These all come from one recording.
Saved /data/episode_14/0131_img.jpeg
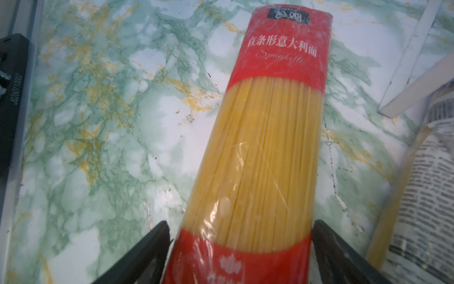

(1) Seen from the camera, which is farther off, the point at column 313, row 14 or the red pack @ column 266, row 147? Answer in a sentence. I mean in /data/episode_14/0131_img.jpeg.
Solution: Comparing the red pack @ column 266, row 147 and the point at column 313, row 14, the more distant object is the point at column 313, row 14.
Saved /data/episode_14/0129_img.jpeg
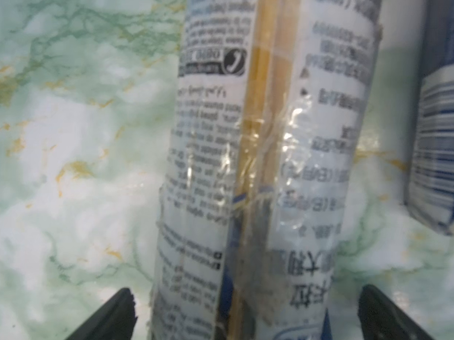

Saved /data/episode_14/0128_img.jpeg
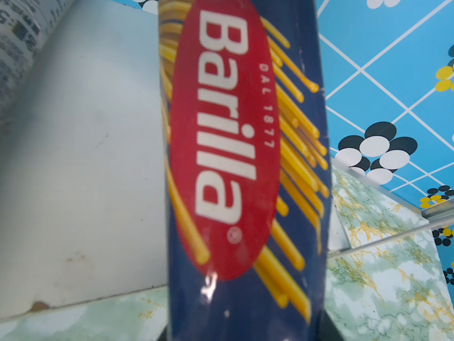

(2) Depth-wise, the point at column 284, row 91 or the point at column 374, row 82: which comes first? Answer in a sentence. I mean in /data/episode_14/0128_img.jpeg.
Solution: The point at column 284, row 91 and the point at column 374, row 82 differ in depth, and the closer of them is the point at column 284, row 91.
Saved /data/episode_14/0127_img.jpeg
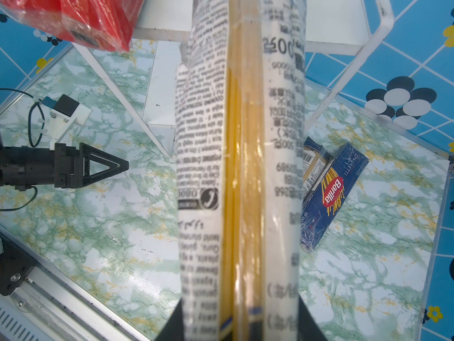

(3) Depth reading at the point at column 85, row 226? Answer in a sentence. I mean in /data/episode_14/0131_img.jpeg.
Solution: In camera coordinates, the point at column 85, row 226 has a depth of 5.3 inches.
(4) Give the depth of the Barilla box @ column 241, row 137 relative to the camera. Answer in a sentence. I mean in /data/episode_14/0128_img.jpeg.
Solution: The z-distance from the camera to the Barilla box @ column 241, row 137 is 2.5 inches.
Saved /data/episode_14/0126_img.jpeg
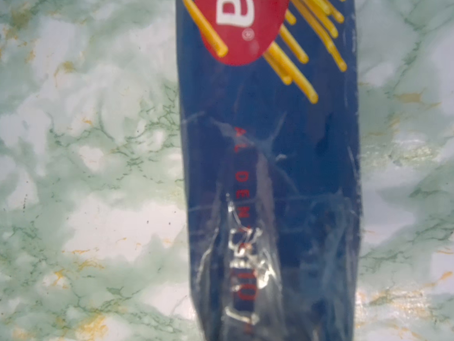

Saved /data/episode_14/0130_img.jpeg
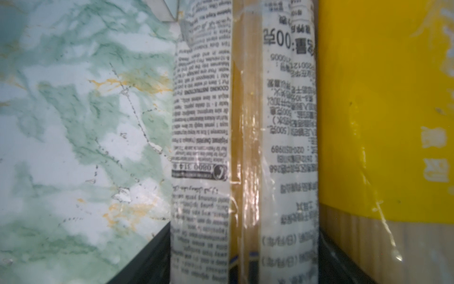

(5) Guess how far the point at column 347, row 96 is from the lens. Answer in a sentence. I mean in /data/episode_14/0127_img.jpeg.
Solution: The z-distance from the camera to the point at column 347, row 96 is 22.1 inches.
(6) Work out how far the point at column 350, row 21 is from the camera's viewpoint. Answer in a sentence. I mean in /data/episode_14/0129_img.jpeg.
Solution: The point at column 350, row 21 lies at roughly 2.4 inches from the camera.
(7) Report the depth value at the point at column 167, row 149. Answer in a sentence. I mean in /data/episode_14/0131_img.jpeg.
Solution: The depth of the point at column 167, row 149 is 5.8 inches.
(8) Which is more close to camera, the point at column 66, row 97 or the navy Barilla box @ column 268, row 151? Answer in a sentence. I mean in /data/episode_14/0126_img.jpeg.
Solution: Weighing the point at column 66, row 97 against the navy Barilla box @ column 268, row 151 for camera distance, the nearer is the navy Barilla box @ column 268, row 151.
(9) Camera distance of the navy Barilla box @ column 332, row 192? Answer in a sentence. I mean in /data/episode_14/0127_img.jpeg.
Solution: The scene depth at the navy Barilla box @ column 332, row 192 is 16.9 inches.
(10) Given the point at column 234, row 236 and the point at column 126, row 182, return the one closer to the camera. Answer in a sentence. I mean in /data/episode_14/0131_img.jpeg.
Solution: Of the point at column 234, row 236 and the point at column 126, row 182, the shallower in depth is the point at column 234, row 236.
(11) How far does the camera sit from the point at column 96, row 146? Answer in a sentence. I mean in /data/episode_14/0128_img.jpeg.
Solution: The point at column 96, row 146 has a depth from the camera of 5.0 inches.
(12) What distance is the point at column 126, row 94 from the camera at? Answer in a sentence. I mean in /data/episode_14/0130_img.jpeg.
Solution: Relative to the camera, the point at column 126, row 94 sits at a depth of 4.3 inches.
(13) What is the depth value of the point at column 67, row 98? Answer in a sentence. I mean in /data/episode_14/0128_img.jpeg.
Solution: The camera sees the point at column 67, row 98 at a depth of 5.2 inches.
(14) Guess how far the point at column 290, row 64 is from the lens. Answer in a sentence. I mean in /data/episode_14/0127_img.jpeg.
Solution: The scene depth at the point at column 290, row 64 is 2.9 inches.
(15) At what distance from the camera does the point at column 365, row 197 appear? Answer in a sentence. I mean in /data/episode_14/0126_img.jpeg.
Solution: The distance from the camera to the point at column 365, row 197 comes out to 5.3 inches.
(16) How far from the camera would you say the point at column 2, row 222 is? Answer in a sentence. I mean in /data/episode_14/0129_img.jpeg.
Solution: The depth of the point at column 2, row 222 is 5.6 inches.
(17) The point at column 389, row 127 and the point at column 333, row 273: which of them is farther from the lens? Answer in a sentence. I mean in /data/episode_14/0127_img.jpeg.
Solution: Of the point at column 389, row 127 and the point at column 333, row 273, the camera is farther from the point at column 389, row 127.
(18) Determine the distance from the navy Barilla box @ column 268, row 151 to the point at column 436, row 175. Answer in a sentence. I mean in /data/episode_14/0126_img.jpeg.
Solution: The actual distance between the navy Barilla box @ column 268, row 151 and the point at column 436, row 175 is close to 4.4 inches.
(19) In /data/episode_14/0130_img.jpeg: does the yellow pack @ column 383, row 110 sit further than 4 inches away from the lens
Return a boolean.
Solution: false
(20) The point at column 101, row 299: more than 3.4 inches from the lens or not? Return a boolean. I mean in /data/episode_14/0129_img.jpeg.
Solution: true
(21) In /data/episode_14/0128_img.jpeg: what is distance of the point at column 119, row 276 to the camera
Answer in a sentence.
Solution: The depth of the point at column 119, row 276 is 4.1 inches.
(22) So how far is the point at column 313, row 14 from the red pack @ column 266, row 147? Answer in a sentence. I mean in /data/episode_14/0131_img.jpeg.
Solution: The straight-line distance between the point at column 313, row 14 and the red pack @ column 266, row 147 is 5.6 inches.
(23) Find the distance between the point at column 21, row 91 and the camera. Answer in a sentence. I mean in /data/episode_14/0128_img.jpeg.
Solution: The distance from the camera to the point at column 21, row 91 comes out to 4.9 inches.
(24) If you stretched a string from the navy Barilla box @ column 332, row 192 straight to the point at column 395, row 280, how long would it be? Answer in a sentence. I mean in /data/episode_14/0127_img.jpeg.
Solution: The real-world distance between the navy Barilla box @ column 332, row 192 and the point at column 395, row 280 is approximately 9.3 inches.
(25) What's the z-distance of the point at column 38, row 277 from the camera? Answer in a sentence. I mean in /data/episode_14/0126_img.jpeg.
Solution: The range from the camera to the point at column 38, row 277 is 9.6 inches.
